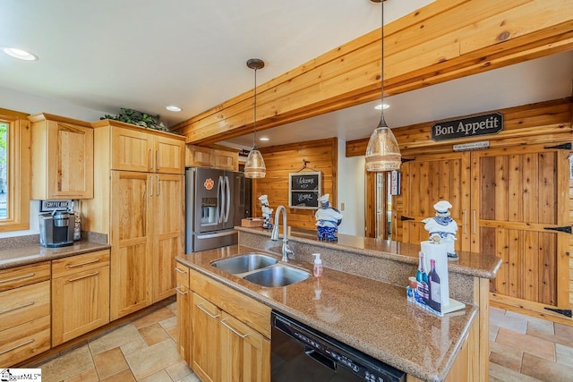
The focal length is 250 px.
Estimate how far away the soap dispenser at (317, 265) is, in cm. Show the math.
Opposite edges: (317, 252), (318, 277)
True size ≈ 16.1 cm
Size in the image = sqrt((318 - 317)^2 + (277 - 252)^2) = 25 px
Depth = focal length * true size / size in the image = 250 * 16.1 / 25 = 161.0 cm
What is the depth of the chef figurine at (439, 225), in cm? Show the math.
Opposite edges: (439, 200), (454, 258)
True size ≈ 32.4 cm
Size in the image = sqrt((454 - 439)^2 + (258 - 200)^2) = 60 px
Depth = focal length * true size / size in the image = 250 * 32.4 / 60 = 135.0 cm
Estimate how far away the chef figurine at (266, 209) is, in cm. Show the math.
Opposite edges: (264, 194), (269, 229)
True size ≈ 34.4 cm
Size in the image = sqrt((269 - 264)^2 + (229 - 194)^2) = 35 px
Depth = focal length * true size / size in the image = 250 * 34.4 / 35 = 245.7 cm
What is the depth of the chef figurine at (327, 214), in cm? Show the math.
Opposite edges: (328, 194), (319, 239)
True size ≈ 36.2 cm
Size in the image = sqrt((328 - 319)^2 + (239 - 194)^2) = 46 px
Depth = focal length * true size / size in the image = 250 * 36.2 / 46 = 196.7 cm
